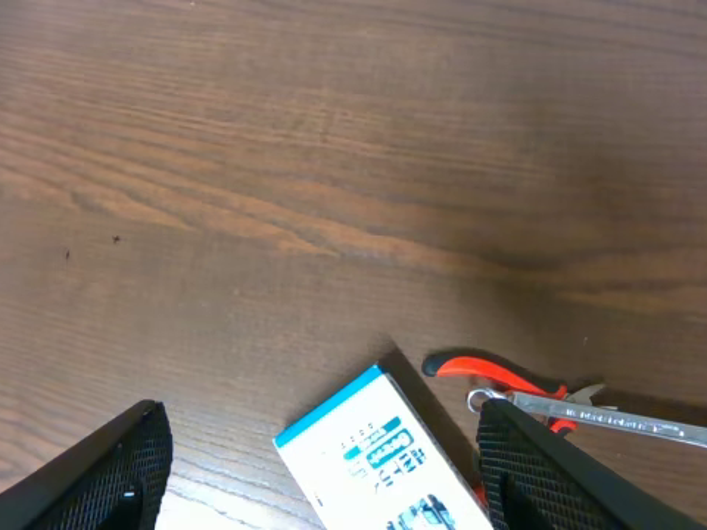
Which sits closer to the camera, point column 413, row 443 or point column 77, row 78, in this frame? point column 413, row 443
What's the z-distance of point column 336, row 256 from the camera? ~0.325 metres
How far are point column 342, row 370 and point column 173, row 242 from each other? ~0.150 metres
How far is point column 336, row 256 from point column 413, row 443? ~0.128 metres
